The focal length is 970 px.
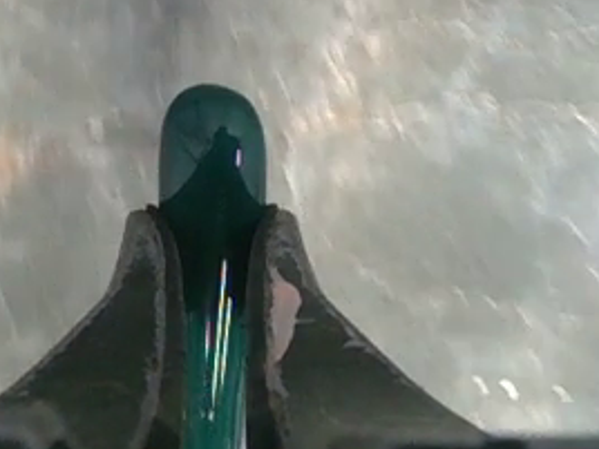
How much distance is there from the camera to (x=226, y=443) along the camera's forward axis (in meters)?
0.113

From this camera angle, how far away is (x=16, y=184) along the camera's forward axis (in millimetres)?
193

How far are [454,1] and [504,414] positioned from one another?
11.4 cm

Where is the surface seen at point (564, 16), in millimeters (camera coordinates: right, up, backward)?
(51, 40, -185)

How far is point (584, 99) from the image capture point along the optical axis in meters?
0.197

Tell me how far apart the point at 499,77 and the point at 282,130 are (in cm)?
4.4

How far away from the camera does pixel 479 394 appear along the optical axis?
245 millimetres

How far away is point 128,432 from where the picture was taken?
0.072m

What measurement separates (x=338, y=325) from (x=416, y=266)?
0.398 ft

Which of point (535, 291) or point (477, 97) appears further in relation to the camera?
point (535, 291)

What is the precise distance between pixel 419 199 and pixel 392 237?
0.036ft

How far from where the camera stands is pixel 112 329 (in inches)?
3.80

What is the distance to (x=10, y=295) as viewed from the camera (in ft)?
0.688

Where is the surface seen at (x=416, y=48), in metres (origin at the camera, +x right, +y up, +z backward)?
(0.022, 0.034, -0.186)

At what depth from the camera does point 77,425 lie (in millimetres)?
73

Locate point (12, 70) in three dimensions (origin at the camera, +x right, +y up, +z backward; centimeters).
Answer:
(-5.4, 2.9, -17.8)

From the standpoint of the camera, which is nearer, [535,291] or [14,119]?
[14,119]

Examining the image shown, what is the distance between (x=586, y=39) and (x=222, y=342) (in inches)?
4.48

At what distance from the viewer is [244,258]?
123mm

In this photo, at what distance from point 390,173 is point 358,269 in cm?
2.5
